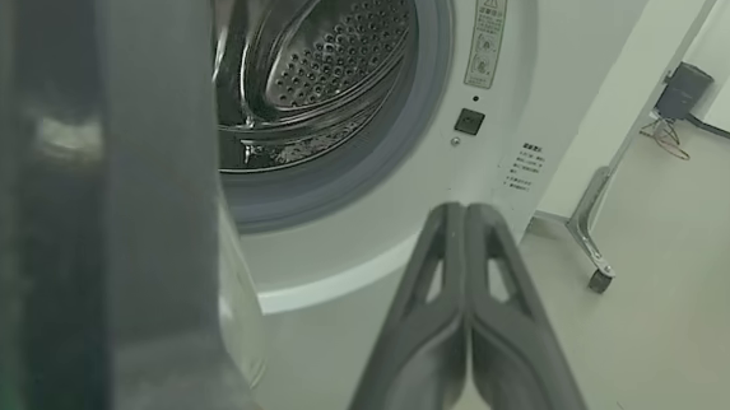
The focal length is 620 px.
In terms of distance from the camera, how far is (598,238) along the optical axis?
5.239 feet

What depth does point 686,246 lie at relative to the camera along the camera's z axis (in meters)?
1.765

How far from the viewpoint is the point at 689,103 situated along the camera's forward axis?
336.8cm

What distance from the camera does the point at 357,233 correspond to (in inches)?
22.96

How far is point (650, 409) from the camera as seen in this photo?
1.062 m

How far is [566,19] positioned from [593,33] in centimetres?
2.8

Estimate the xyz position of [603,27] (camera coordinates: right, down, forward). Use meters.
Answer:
(0.192, -0.143, 0.474)

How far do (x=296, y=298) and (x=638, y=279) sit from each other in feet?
3.724

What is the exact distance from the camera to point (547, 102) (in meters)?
0.512

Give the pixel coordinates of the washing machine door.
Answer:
(18, 171)

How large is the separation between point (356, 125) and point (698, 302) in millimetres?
1298

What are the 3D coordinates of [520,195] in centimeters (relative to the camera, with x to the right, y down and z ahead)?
(14.2, -0.9, 56.0)

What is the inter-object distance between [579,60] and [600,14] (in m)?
0.041

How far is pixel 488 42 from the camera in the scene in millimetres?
491

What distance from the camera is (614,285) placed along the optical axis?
4.599 ft
